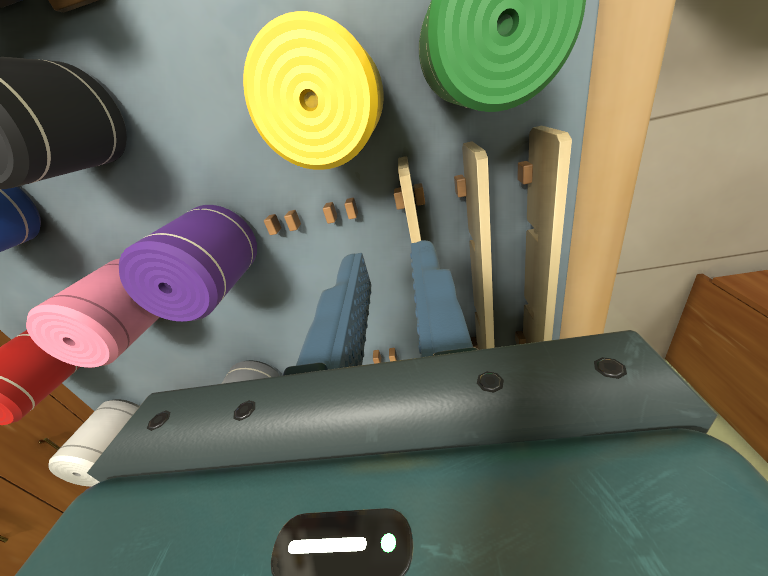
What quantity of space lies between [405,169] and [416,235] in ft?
0.127

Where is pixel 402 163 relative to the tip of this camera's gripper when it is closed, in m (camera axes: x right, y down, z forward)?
(0.008, -0.063, 0.032)

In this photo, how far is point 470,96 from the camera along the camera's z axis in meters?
0.125

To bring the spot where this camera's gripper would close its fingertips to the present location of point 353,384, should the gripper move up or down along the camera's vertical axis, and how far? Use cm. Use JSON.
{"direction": "down", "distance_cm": 3.2}

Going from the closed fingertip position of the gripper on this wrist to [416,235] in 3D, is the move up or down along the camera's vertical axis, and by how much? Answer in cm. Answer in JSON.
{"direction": "up", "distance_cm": 2.1}

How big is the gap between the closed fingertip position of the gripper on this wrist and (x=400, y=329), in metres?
0.145

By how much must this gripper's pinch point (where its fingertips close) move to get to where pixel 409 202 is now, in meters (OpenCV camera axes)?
(0.012, -0.038, 0.026)

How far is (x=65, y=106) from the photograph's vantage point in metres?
0.162

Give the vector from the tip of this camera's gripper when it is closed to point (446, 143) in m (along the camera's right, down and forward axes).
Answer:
(0.038, -0.083, 0.048)

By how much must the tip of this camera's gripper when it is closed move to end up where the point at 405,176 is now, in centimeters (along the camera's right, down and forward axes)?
(0.9, -5.0, 1.8)

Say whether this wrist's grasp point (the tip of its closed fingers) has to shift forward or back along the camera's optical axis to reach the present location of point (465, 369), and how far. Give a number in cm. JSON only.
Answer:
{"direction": "back", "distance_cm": 9.1}

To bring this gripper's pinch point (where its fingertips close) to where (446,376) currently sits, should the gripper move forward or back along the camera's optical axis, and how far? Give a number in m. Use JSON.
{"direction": "back", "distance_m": 0.092}

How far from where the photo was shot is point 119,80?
0.188m

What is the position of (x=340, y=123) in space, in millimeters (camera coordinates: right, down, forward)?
(-19, -71, 132)

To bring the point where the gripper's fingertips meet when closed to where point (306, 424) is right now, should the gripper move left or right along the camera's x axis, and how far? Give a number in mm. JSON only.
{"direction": "left", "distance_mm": 18}

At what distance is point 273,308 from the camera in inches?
11.02

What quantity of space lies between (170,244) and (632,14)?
0.939 ft

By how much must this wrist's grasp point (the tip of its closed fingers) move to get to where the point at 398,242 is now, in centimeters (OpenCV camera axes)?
(0.8, -2.4, 8.7)

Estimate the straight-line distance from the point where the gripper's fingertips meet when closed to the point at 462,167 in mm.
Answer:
102
